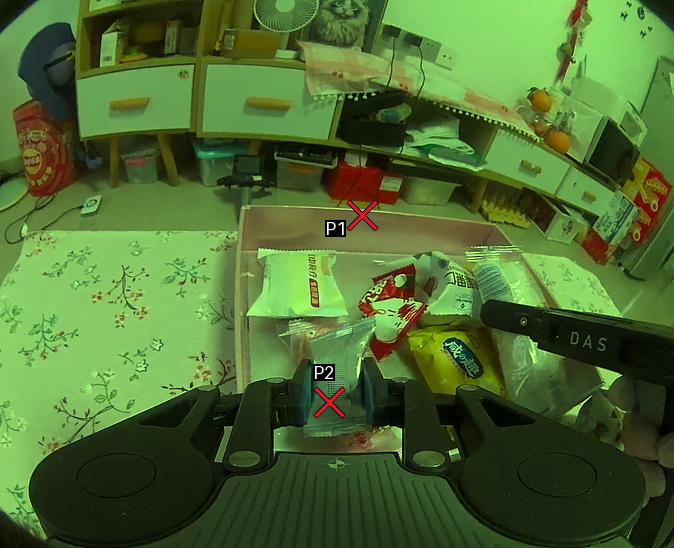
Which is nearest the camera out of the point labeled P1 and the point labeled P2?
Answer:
The point labeled P2
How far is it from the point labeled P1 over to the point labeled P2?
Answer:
6.8 inches
